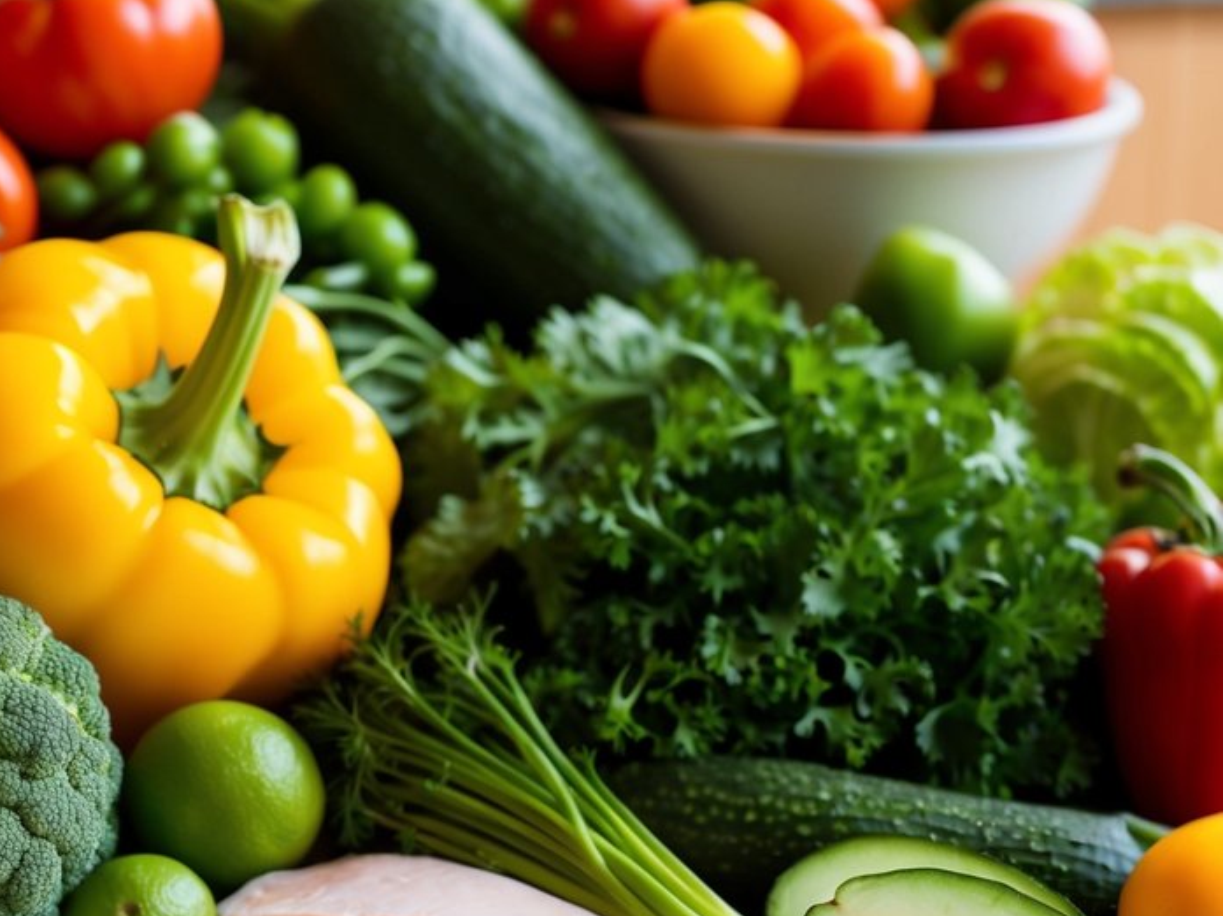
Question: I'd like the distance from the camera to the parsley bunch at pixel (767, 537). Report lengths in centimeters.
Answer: 93.8 cm.

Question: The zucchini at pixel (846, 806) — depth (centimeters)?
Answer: 90.0 cm.

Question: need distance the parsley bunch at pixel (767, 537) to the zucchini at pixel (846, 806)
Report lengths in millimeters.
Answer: 78 mm.

